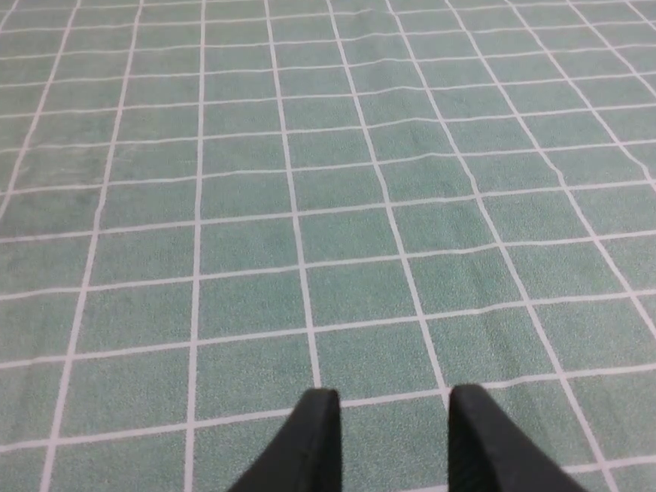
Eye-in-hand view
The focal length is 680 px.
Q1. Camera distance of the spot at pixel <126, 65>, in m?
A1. 0.48 metres.

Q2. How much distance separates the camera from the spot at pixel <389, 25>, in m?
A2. 0.52 metres.

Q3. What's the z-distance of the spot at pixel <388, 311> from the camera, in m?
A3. 0.30 metres.

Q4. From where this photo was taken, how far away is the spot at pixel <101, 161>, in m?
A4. 0.39 metres.

